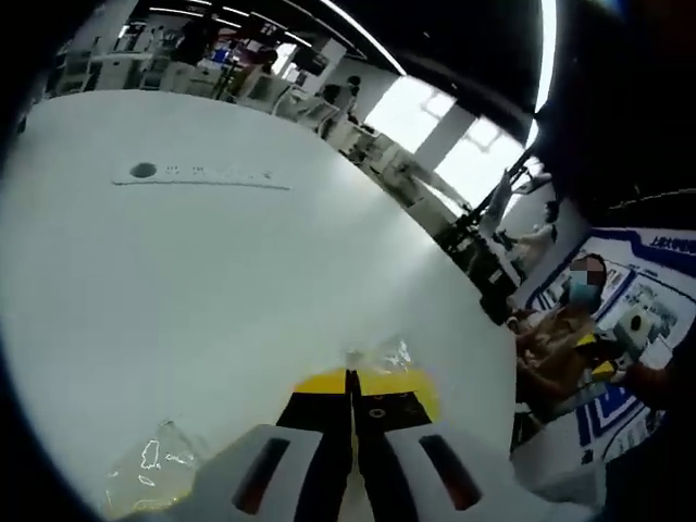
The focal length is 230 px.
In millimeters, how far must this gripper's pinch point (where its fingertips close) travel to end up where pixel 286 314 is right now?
93

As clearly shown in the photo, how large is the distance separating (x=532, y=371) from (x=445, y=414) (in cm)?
77.1

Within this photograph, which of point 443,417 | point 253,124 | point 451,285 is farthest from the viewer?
point 253,124

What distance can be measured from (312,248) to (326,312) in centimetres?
9.7

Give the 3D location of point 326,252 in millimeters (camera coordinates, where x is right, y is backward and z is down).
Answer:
(-34, -304, -11)

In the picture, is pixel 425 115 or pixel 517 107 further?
pixel 425 115

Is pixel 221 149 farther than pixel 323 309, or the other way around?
pixel 221 149

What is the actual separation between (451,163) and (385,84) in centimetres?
278.7

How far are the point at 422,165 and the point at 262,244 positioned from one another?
503.9 centimetres

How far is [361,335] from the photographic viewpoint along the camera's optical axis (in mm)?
233

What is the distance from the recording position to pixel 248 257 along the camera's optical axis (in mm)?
218

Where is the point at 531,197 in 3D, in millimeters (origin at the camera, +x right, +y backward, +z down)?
(3426, -3309, -1223)

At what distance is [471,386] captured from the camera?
0.880 feet

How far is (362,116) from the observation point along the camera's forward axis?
16.570 feet

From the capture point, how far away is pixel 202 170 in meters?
0.265

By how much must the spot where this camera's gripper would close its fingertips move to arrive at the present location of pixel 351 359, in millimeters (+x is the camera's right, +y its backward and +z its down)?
(2, -79, 42)

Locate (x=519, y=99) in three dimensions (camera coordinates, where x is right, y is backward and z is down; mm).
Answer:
(2634, -2210, -2553)

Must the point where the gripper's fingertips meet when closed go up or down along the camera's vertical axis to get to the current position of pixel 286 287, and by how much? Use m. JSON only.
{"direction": "up", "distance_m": 0.024}

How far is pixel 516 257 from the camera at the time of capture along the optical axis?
5.851 ft

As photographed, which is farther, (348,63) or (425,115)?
(348,63)

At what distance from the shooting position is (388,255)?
41.3 cm

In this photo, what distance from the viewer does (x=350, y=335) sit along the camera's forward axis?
22.5cm

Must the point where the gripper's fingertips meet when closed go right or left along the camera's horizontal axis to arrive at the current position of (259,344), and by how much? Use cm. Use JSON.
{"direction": "left", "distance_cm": 7.0}

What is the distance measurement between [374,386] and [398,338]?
0.190m

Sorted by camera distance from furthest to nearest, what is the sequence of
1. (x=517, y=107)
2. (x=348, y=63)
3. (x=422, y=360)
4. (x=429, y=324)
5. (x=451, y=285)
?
(x=348, y=63), (x=517, y=107), (x=451, y=285), (x=429, y=324), (x=422, y=360)

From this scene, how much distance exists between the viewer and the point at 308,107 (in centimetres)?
226.8

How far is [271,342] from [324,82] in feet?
24.153
